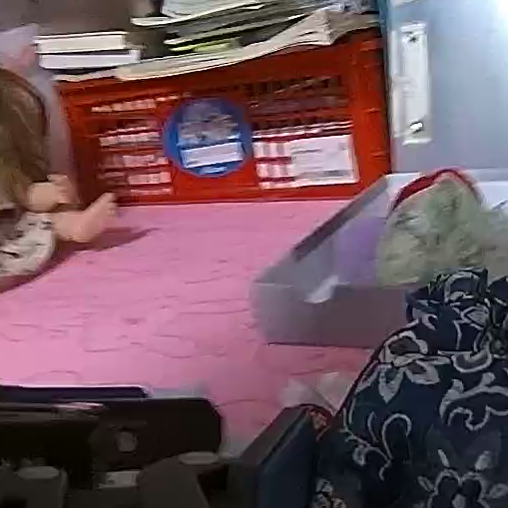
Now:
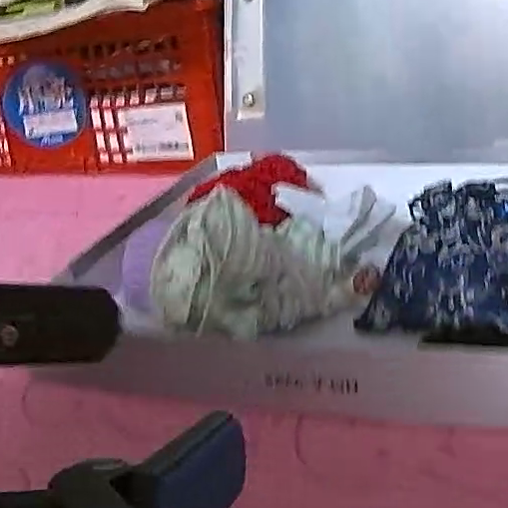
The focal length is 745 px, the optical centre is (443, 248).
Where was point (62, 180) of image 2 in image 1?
[225, 205]
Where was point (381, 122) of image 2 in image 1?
out of view
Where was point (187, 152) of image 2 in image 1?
[350, 177]
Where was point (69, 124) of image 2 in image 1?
[231, 155]
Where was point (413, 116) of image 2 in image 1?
out of view
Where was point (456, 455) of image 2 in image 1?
out of view
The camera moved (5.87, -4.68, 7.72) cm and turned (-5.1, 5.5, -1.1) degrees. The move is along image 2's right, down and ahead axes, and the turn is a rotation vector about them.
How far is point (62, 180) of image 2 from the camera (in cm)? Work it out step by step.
Same point in image 1: (225, 205)
Lens distortion: too large to triangulate
Depth ≈ 57.8 cm
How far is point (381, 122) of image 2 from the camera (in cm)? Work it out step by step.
Same point in image 1: out of view, so can't triangulate
Depth ≈ 49.2 cm
